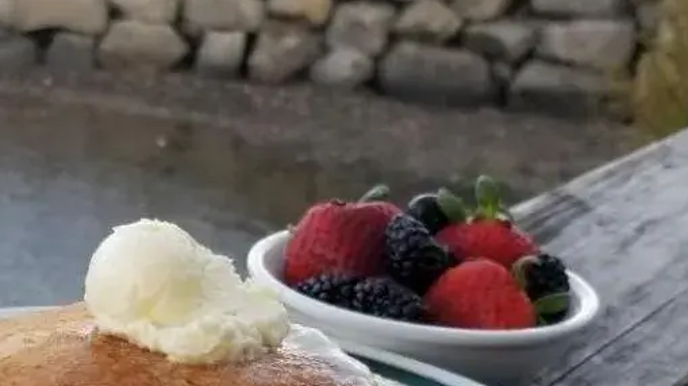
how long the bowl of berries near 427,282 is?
The estimated length of the bowl of berries near 427,282 is 4.6 inches.
